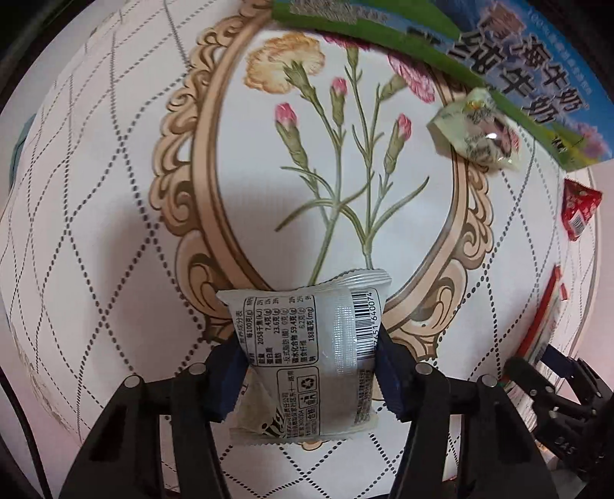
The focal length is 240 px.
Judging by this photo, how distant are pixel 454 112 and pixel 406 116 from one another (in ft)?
0.125

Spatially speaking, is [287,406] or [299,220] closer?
[287,406]

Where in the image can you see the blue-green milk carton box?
[517, 69]

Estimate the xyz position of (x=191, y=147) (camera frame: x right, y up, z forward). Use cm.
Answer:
(-6.5, 6.2, 10.6)

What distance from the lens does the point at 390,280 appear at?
0.115 m

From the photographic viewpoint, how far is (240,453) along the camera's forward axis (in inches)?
4.81

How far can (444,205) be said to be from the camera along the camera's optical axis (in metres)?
0.127

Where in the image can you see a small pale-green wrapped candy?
(476, 128)

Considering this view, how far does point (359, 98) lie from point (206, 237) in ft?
0.386

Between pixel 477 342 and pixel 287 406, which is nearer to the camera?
pixel 287 406

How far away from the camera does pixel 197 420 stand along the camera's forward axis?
4.8cm

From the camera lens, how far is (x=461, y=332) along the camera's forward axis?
12.9cm

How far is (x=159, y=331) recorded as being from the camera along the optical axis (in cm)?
11.0

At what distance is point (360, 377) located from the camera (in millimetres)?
91

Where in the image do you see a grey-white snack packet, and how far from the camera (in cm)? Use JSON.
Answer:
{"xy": [307, 357], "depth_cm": 9.0}

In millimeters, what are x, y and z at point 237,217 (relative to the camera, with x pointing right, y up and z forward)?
(-36, 21, 111)

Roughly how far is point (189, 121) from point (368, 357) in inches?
6.05

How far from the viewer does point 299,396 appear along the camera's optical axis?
0.298 ft

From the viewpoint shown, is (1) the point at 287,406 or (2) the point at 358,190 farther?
(2) the point at 358,190

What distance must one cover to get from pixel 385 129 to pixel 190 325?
15.7 centimetres
